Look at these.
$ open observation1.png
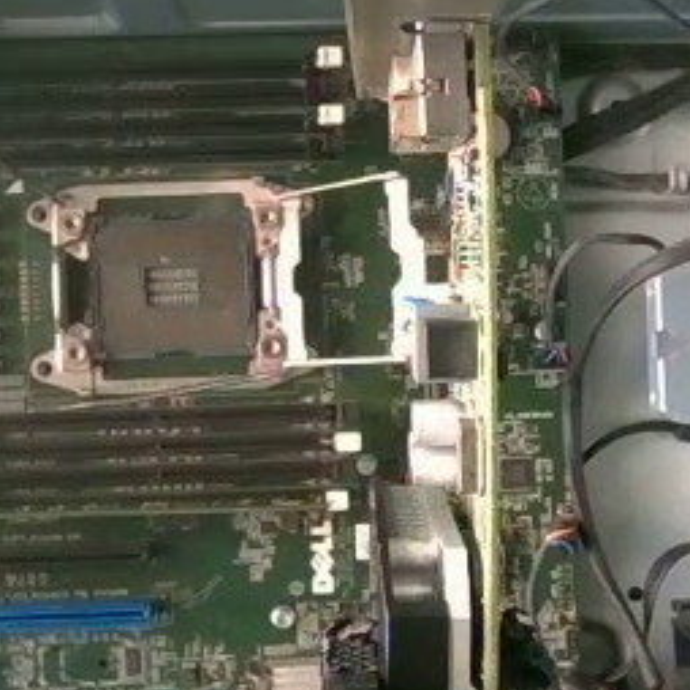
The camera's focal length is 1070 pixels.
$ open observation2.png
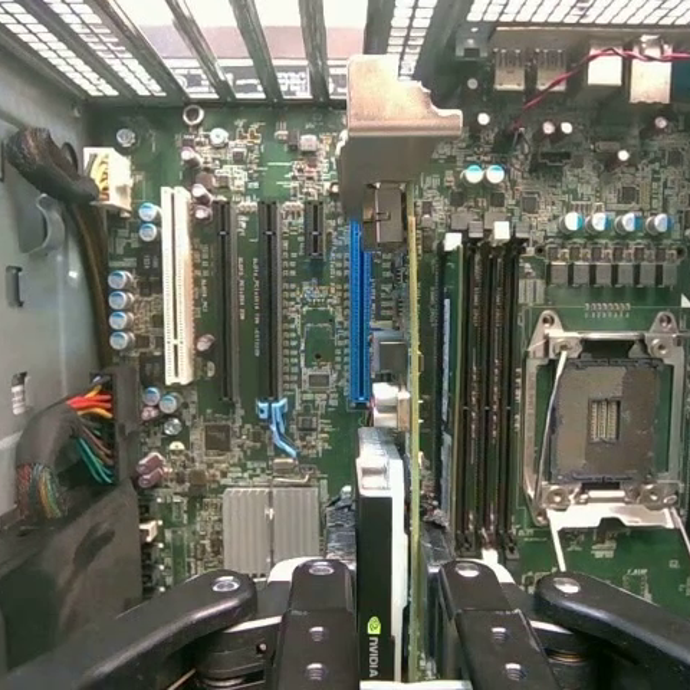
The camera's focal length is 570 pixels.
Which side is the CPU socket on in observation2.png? right
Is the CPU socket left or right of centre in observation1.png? left
